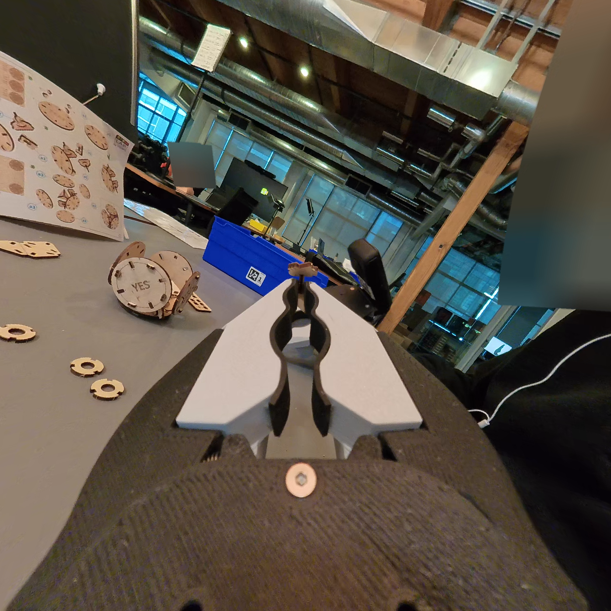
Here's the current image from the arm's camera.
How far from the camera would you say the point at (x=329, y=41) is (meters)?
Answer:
Roughly 2.421 m.
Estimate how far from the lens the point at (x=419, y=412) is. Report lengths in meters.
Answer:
Roughly 0.067 m.
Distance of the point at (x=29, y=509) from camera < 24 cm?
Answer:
Yes.
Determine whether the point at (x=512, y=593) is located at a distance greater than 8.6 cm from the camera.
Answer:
No.
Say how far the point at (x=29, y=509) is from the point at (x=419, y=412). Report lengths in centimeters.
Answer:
Roughly 15.4 cm.
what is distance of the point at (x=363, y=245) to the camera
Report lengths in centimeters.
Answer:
Roughly 30.0 cm.
